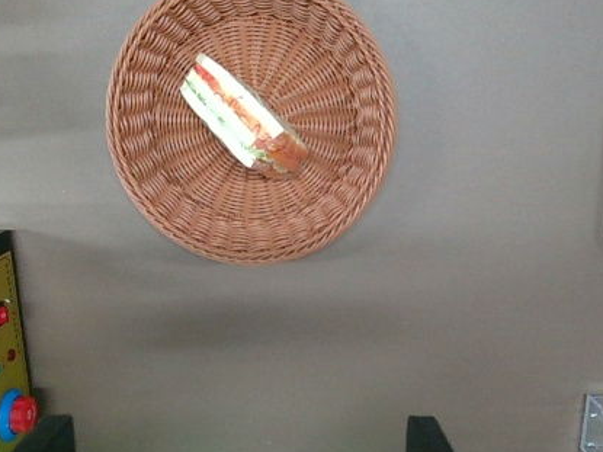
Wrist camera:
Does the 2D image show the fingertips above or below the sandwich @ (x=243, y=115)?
below
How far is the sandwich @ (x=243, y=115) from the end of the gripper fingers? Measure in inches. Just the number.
15.5
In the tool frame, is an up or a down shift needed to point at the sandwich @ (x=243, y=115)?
up
